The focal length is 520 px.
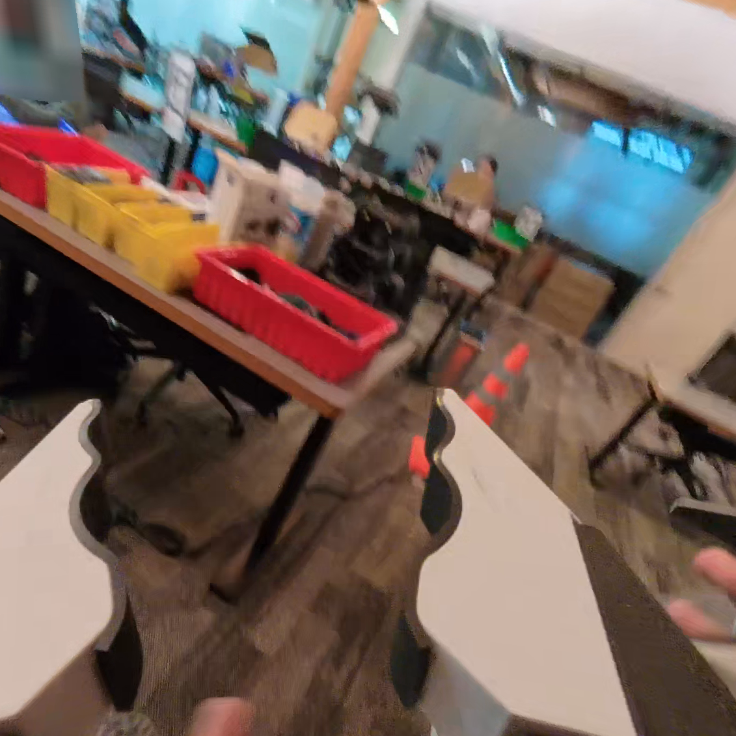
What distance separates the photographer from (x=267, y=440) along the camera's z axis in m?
2.21

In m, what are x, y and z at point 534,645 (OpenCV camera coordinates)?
(0.021, 0.038, 0.070)

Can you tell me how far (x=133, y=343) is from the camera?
2.24m

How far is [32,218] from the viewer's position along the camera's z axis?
1146mm

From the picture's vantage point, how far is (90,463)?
0.305 ft

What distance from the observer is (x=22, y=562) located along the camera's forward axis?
6.9cm

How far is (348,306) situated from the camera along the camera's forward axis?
51.40 inches

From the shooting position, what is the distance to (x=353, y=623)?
1.55 meters

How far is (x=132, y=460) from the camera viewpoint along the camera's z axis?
171.2 centimetres

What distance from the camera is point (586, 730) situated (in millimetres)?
60
